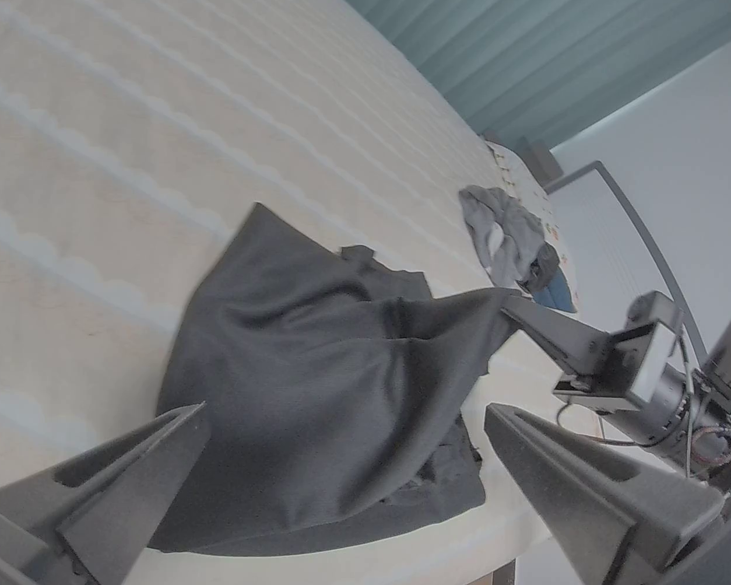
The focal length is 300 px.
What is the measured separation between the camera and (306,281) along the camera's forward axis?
0.200m

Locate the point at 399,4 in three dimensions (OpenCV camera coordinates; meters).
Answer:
(0.175, -1.266, 0.986)

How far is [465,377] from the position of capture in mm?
182

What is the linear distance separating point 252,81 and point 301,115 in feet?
0.226

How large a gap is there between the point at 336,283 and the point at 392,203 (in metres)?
0.212

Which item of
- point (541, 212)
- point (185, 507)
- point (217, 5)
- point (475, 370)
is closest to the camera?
point (185, 507)

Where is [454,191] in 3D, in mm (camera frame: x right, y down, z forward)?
(191, -210, 604)

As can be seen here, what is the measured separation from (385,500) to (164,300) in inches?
8.09

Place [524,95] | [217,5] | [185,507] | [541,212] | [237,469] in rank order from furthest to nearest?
[524,95]
[541,212]
[217,5]
[237,469]
[185,507]

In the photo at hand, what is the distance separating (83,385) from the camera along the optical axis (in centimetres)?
10.8

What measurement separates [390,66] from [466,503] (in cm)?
97.1

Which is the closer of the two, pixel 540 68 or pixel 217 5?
pixel 217 5

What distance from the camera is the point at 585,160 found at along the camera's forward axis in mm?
1335

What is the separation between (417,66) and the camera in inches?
48.97

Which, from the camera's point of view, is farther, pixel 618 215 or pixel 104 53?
pixel 618 215

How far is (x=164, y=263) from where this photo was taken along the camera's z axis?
0.160m

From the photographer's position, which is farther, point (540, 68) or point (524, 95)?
point (524, 95)

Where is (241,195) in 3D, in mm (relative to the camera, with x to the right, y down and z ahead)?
(-98, -76, 219)

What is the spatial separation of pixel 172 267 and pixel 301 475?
145 mm

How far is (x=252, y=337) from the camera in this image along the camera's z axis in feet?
0.566

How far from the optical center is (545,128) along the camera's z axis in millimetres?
1465

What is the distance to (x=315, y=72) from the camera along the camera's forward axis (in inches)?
15.03

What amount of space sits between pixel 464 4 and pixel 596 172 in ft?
3.376
